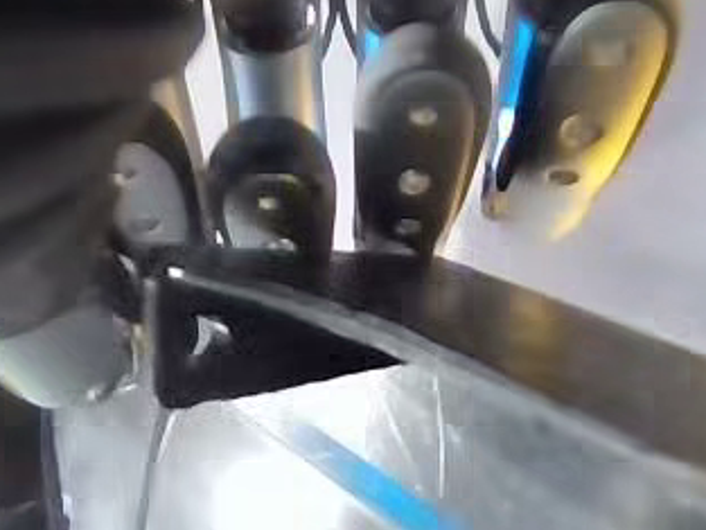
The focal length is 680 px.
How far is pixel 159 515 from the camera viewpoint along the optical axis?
0.512ft

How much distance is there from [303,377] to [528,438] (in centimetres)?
3.5

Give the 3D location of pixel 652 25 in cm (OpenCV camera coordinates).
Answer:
(3.1, -2.5, 7.4)

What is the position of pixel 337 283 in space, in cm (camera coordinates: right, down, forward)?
(-0.2, 0.2, 9.3)

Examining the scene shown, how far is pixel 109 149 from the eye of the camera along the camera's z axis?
0.065 m

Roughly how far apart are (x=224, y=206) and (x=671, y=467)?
0.215ft

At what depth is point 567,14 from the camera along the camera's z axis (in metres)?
0.074

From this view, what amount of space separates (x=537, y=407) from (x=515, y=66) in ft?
0.137

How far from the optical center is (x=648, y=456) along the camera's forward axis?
0.069m

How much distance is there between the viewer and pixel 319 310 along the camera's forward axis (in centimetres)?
8.8

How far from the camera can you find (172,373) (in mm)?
101

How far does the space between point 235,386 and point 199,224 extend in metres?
0.025

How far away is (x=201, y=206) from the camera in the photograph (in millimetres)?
101

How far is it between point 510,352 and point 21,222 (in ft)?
0.183

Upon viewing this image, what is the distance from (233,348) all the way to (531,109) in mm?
52

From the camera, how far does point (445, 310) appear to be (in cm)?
9.1

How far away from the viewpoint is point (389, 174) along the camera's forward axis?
0.098m

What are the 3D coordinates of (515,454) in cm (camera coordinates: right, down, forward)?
(2.5, 2.9, 10.4)
